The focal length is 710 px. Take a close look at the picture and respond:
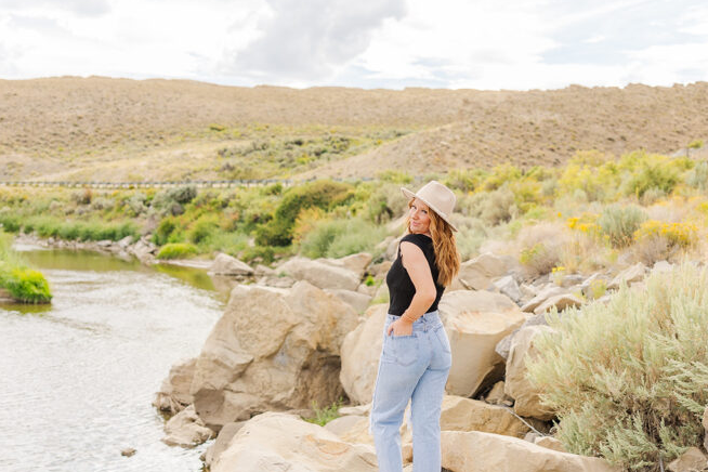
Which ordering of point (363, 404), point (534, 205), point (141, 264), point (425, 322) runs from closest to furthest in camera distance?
1. point (425, 322)
2. point (363, 404)
3. point (534, 205)
4. point (141, 264)

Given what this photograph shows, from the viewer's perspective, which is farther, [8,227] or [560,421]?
[8,227]

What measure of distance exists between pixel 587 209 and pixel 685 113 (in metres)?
38.5

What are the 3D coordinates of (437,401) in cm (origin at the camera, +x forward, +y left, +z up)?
(407, -49, -95)

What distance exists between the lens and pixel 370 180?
33.4 m

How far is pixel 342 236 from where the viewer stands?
65.5 ft

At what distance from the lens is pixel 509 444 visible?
4.42 meters

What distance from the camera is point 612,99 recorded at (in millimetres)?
47786

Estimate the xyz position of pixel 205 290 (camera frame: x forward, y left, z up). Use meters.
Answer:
(18.35, 3.73, -1.38)

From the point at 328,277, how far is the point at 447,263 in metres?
10.4

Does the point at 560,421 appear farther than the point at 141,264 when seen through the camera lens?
No

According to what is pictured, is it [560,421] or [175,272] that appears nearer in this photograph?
[560,421]

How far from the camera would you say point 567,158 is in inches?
1492

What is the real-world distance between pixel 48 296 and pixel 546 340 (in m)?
13.8

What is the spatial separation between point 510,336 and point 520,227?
8.44 metres

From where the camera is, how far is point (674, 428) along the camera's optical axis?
14.8ft

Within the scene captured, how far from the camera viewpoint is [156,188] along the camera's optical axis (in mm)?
35890

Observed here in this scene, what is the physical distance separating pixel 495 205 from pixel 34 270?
11.9 metres

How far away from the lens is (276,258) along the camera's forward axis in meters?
22.4

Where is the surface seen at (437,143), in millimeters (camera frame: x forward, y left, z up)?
(37670, -4502, 4930)

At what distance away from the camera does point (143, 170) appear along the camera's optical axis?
175 feet

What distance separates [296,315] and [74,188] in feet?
109

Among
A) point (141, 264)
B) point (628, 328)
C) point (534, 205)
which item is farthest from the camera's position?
point (141, 264)
